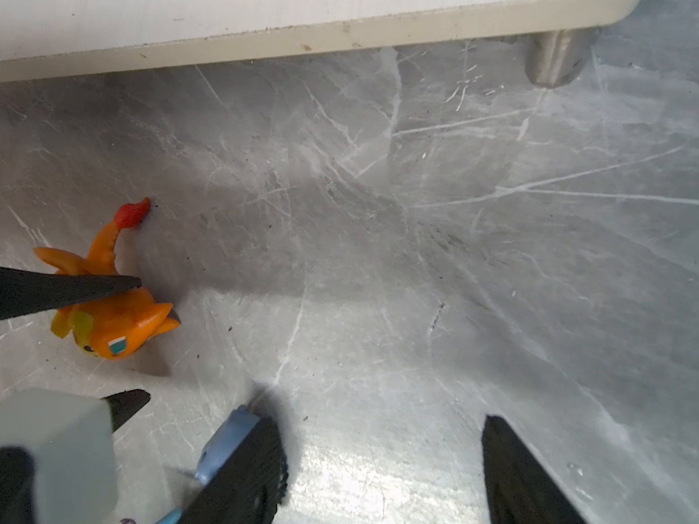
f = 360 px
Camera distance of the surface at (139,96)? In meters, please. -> 0.257 m or so.
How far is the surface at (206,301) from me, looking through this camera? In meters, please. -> It's about 0.221 m away.
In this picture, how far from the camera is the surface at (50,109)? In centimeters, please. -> It's 28.8 cm away.
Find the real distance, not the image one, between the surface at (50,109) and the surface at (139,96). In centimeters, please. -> Roughly 8.7 cm in a straight line.
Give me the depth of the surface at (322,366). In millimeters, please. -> 193 mm from the camera.
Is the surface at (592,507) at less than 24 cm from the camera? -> yes
